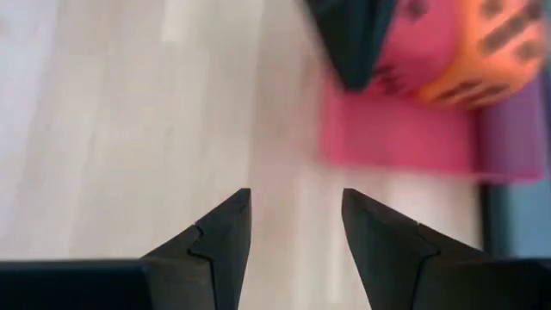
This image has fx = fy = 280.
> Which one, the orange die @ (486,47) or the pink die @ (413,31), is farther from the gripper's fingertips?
The orange die
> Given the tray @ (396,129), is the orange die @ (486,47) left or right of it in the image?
Right
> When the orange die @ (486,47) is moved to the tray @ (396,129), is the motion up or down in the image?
Down
